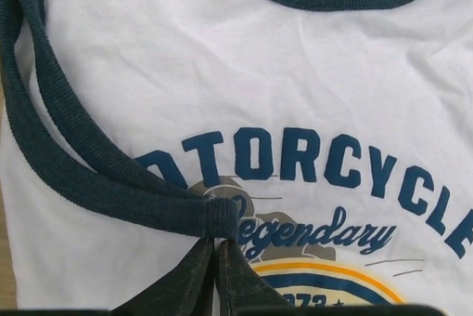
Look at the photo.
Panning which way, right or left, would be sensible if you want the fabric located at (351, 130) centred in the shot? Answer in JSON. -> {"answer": "right"}
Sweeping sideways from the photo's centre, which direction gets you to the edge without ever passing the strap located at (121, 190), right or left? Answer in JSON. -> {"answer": "right"}
